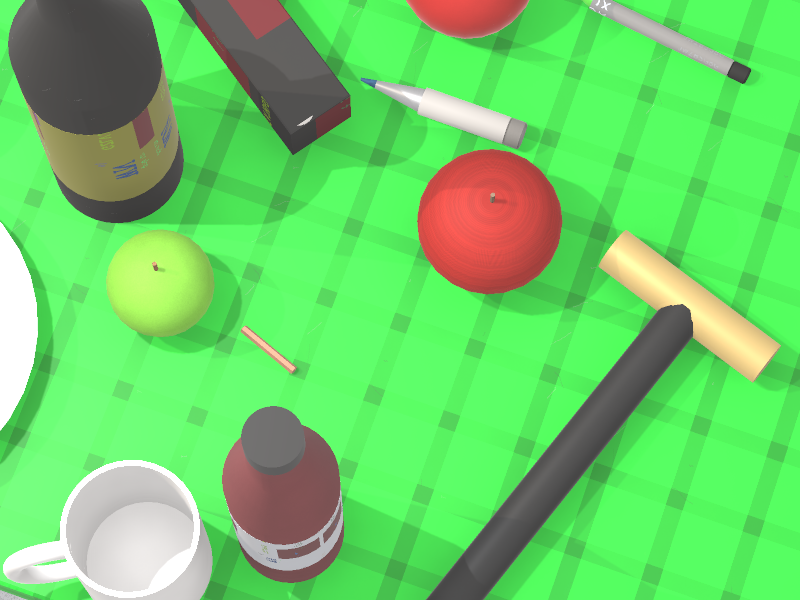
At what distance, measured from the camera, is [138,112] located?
1.324 meters

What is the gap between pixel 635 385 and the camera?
1.418m

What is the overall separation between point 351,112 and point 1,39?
0.213 meters

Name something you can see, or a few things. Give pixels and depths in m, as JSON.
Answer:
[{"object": "bottle", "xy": [284, 496], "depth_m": 1.247}, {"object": "mug", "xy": [125, 538], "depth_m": 1.413}]

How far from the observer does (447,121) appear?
147.5cm

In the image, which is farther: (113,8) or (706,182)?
(706,182)

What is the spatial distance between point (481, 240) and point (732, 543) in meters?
0.222

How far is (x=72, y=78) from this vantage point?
1272 mm

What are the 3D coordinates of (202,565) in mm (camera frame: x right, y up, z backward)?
(-106, -143, -1360)

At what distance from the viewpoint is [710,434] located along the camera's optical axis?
1.435 meters

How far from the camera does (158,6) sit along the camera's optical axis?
1.507m

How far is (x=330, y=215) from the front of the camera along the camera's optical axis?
147.0 centimetres

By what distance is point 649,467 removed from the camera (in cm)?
142.9

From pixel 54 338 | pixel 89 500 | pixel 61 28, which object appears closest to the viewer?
pixel 61 28

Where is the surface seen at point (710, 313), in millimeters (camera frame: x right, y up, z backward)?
(176, -8, -1427)

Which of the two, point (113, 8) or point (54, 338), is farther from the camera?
point (54, 338)

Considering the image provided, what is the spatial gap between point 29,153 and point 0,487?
20.0 cm

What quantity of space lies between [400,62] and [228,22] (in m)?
0.107
